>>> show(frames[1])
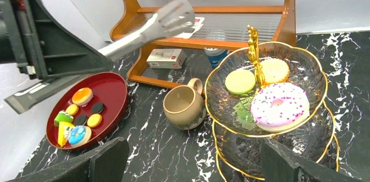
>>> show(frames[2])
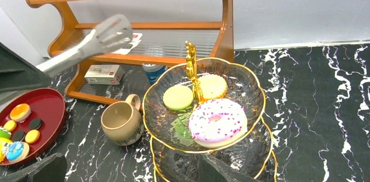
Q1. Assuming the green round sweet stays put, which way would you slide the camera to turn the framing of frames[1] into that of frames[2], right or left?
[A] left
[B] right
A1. [B]

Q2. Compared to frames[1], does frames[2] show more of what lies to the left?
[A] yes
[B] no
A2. [B]

